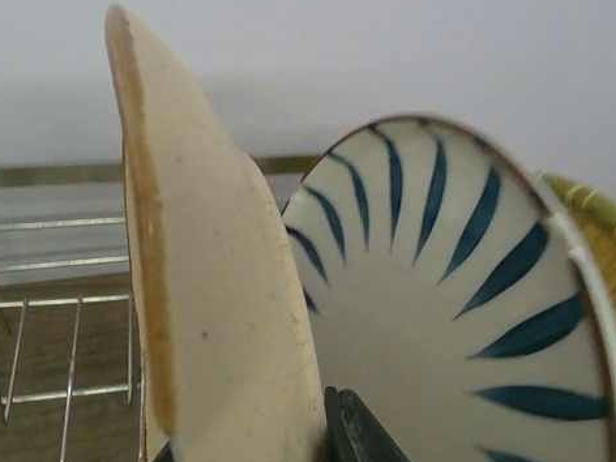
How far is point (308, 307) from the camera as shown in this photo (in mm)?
245

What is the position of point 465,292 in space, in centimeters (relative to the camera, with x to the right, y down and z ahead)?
(4.8, 1.9, 16.0)

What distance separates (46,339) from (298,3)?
24.2 cm

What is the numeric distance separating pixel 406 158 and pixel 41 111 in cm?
18.0

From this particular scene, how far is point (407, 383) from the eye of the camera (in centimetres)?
17.7

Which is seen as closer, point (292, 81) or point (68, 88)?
point (68, 88)

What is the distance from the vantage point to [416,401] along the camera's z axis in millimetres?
172

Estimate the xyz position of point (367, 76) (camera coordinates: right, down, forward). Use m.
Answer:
(0.032, -0.085, 0.284)

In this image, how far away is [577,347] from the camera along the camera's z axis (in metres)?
0.119

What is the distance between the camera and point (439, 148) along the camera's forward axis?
17.5cm

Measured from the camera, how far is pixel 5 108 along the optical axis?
0.780ft

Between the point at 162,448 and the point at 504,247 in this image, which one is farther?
the point at 504,247

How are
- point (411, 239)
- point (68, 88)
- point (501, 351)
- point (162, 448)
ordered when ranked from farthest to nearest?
point (68, 88)
point (411, 239)
point (501, 351)
point (162, 448)

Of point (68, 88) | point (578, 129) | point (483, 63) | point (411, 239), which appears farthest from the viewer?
point (578, 129)

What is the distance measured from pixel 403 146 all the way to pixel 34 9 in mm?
166

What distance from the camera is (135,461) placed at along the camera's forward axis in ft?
0.864

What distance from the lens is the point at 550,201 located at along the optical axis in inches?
5.04

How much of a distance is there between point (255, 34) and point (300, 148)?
0.080 meters

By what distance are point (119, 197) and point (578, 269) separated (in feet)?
0.792

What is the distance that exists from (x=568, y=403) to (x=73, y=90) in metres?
0.238

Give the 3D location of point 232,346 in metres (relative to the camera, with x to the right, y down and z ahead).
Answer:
(-0.011, 0.017, 0.072)

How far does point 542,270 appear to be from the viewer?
13.1 centimetres

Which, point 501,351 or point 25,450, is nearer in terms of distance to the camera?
point 501,351
